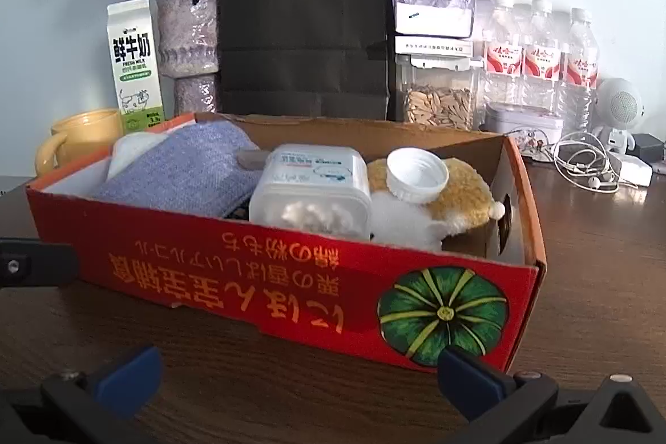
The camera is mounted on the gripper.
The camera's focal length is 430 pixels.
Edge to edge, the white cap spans 0.041m.
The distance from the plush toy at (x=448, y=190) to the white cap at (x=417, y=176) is 0.033m.
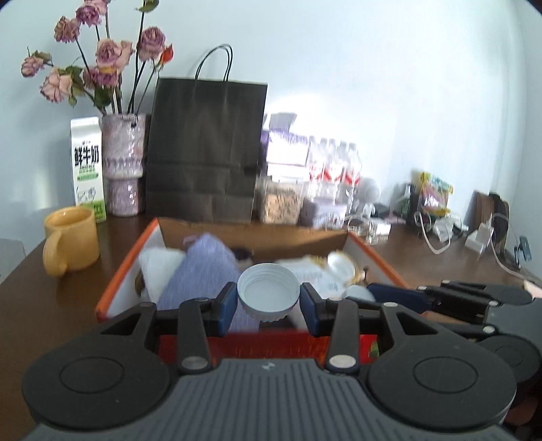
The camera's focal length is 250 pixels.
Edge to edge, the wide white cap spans 0.035m.
